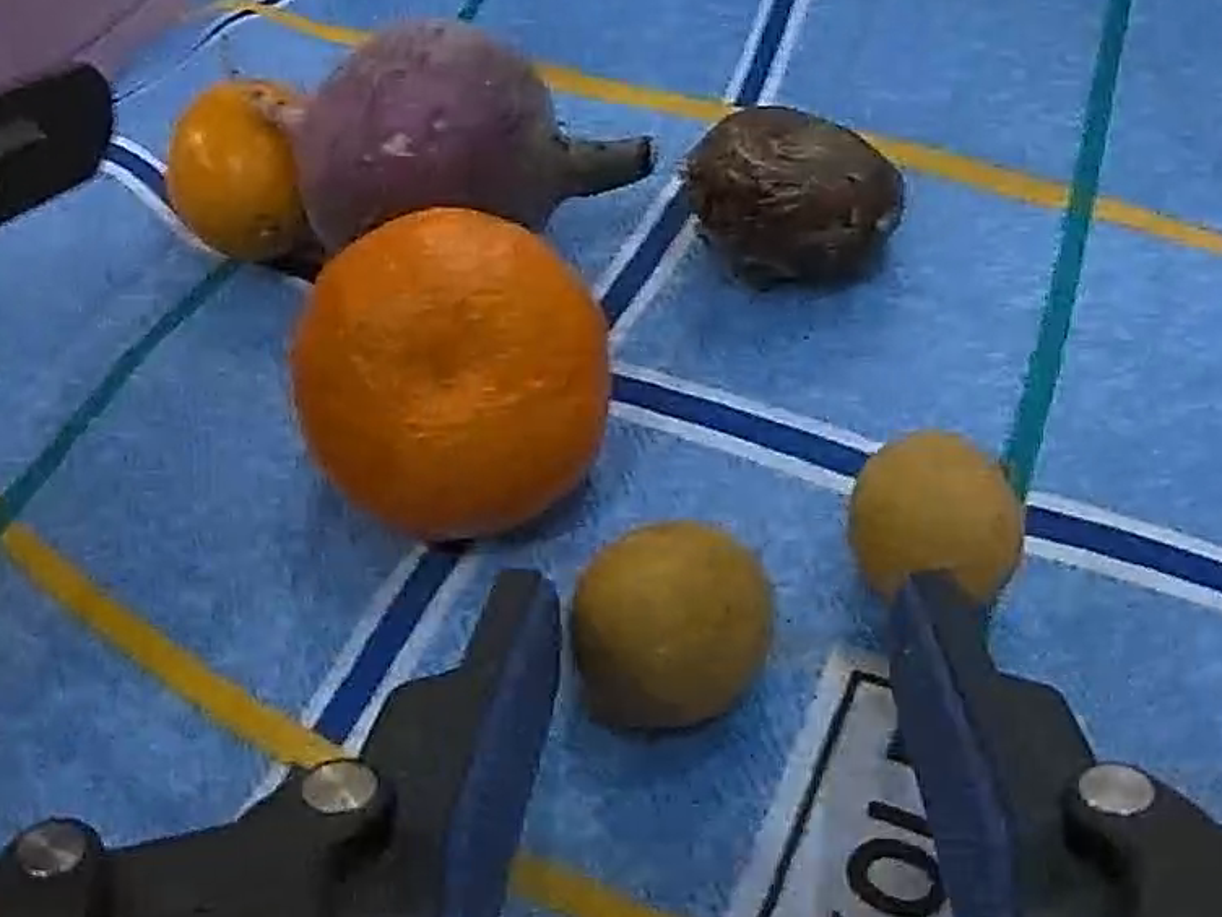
width of the dark wrinkled fruit at (792, 197) more than 7 cm? Reply YES or NO. Answer: NO.
To put the purple round root where the dark wrinkled fruit at (792, 197) is, should it go right or left in the photo? Answer: Right.
